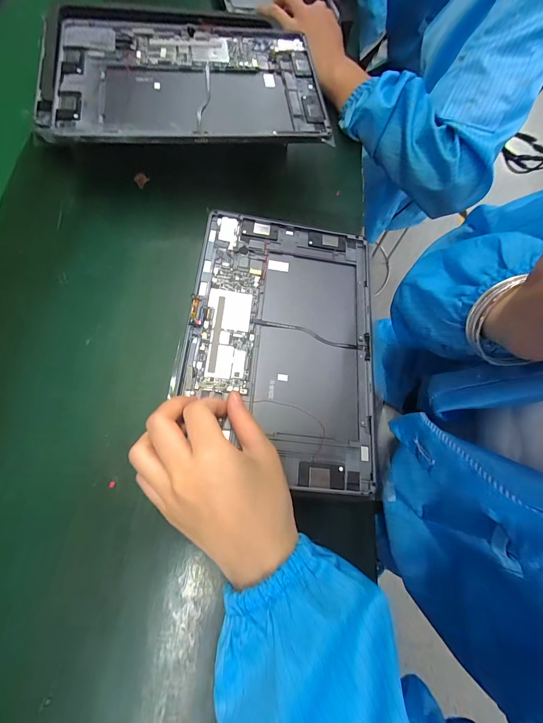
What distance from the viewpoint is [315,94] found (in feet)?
1.084

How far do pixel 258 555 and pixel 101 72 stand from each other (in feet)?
1.453

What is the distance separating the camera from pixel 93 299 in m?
0.303

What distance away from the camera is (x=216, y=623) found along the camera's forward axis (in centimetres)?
22.5

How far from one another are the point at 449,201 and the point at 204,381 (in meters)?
0.391

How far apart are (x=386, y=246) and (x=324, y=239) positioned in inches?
39.64

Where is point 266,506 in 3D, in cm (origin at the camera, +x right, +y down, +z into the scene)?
(-0.3, 9.0, 19.3)

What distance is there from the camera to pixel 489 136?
35.4cm

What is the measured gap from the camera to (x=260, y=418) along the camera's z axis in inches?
10.05

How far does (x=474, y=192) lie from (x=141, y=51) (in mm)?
407

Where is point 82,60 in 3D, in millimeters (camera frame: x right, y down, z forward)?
(-187, -297, 308)

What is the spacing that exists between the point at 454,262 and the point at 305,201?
20.7cm

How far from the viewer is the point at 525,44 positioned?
0.327 meters

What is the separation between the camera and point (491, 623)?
0.232 meters

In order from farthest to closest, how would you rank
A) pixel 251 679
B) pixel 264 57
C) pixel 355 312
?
pixel 264 57 → pixel 355 312 → pixel 251 679

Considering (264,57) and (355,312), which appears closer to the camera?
(355,312)

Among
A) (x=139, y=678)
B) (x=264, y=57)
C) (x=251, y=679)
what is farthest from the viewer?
(x=264, y=57)

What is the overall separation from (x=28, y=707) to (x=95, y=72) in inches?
20.30

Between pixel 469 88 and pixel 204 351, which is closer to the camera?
pixel 204 351

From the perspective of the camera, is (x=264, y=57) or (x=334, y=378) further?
(x=264, y=57)

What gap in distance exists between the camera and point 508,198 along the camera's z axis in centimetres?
77.6

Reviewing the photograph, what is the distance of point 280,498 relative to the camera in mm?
201

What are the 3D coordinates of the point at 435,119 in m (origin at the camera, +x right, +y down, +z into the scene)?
(0.192, -0.283, 0.365)
